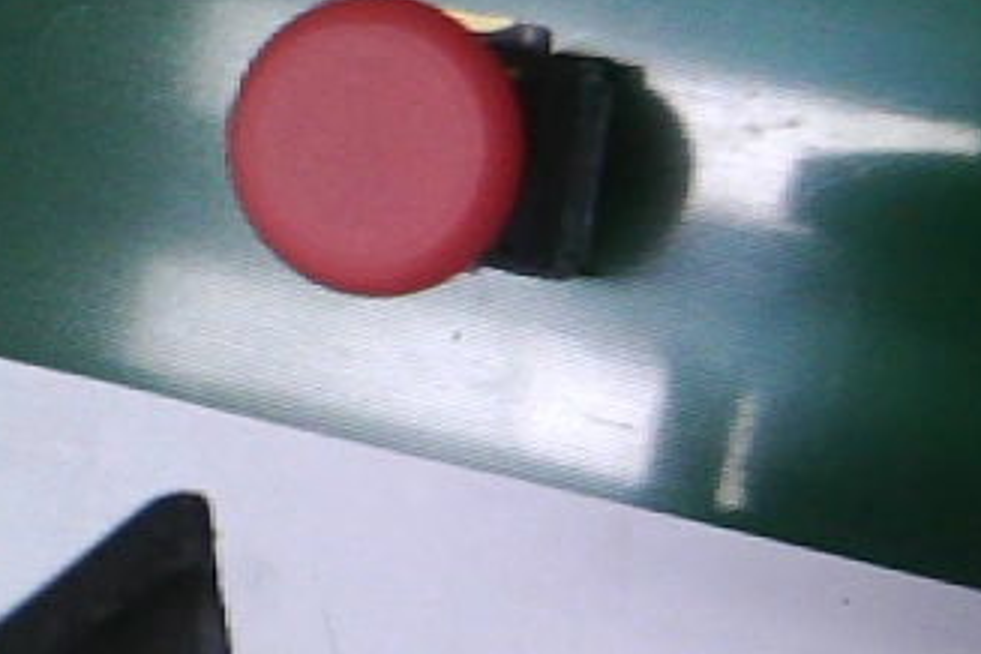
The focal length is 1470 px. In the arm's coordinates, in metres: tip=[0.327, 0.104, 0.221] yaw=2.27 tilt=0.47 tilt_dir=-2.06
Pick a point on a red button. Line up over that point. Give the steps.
Red button: pixel (376, 118)
Spot straight below the gripper: (851, 439)
Gap right in the picture ≈ -0.052 m
Gap up in the picture ≈ 0.046 m
Picture right, in the arm's axes = (cos(yaw), sin(yaw)) = (cos(2.27), sin(2.27)) = (-0.644, 0.765)
Picture up, in the arm's axes = (-sin(yaw), cos(yaw)) = (-0.765, -0.644)
Move = gap right × picture right + gap up × picture up = -0.052 × (-0.644, 0.765) + 0.046 × (-0.765, -0.644) = (-0.002, -0.069) m
Goal = tip + move = (0.327, 0.104) + (-0.002, -0.069) = (0.325, 0.035) m
Length of the move = √((-0.002)² + (-0.069)²) = 0.069 m
Lined up before moving (within 0.02 m)? 0.069 ≥ 0.02, so no
